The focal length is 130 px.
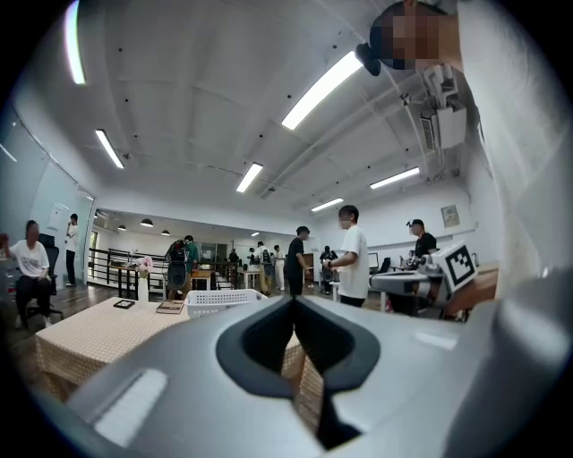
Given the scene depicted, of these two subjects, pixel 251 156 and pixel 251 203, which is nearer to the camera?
pixel 251 156

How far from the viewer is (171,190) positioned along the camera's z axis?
3.149 meters

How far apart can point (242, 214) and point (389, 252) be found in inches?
194.60

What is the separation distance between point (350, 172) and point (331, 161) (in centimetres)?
69.4

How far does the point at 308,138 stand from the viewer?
8.256ft

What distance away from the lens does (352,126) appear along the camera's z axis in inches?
81.05

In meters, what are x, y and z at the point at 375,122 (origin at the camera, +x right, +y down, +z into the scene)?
(1.644, -2.006, 1.904)

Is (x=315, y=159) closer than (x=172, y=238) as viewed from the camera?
Yes

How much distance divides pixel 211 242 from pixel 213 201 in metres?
2.793

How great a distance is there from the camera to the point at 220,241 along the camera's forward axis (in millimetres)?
5848

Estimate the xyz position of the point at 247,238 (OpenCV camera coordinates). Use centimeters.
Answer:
(-192.8, 46.9, 614.3)

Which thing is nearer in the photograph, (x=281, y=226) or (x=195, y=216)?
(x=195, y=216)

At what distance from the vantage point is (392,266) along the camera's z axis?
137.98 inches

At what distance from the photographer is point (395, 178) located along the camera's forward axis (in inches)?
99.25

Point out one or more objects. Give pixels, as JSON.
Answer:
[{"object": "basket", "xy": [218, 301]}]

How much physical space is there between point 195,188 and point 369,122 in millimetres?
4670

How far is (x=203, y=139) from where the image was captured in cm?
246.0

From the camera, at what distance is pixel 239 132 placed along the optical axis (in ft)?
8.039
